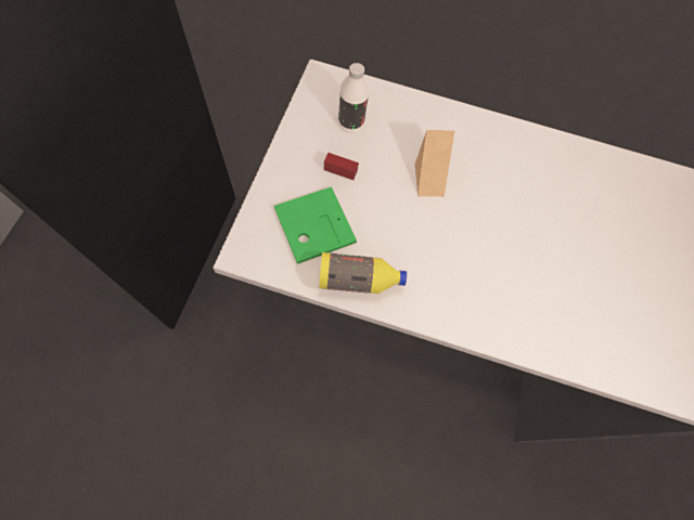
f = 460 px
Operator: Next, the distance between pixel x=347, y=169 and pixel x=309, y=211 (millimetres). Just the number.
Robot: 123
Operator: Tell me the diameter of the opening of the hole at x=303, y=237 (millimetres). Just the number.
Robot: 22
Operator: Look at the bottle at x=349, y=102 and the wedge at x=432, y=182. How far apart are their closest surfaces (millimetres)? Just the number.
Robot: 149
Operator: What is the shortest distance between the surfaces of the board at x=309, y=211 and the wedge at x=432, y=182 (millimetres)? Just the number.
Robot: 169
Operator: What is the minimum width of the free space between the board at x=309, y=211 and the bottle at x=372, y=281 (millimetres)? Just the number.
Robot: 16
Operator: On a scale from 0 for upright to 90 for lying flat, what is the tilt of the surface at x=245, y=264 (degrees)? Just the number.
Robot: 90
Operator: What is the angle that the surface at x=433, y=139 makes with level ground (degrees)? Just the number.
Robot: 55
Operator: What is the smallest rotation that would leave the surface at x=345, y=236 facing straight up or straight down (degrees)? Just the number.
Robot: 1
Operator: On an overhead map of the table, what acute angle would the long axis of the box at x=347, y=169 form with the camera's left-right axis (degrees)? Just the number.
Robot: 20
